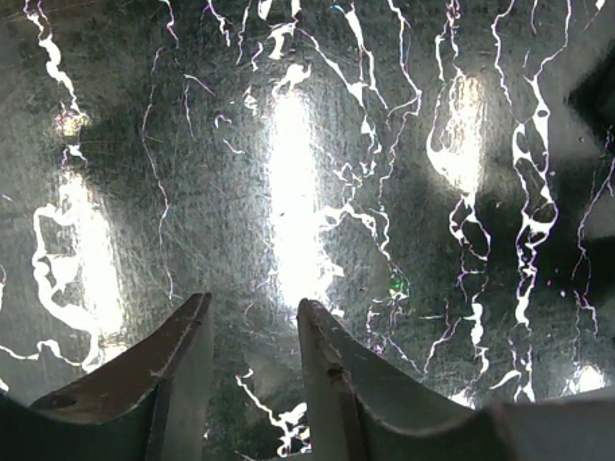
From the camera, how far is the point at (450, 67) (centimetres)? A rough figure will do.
29
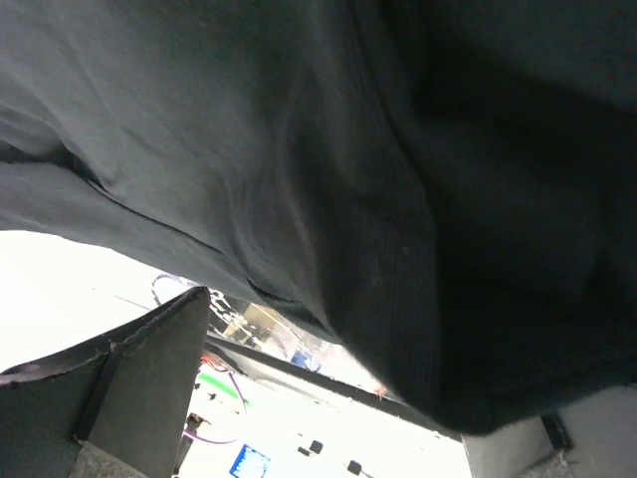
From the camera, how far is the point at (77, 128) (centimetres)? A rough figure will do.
15
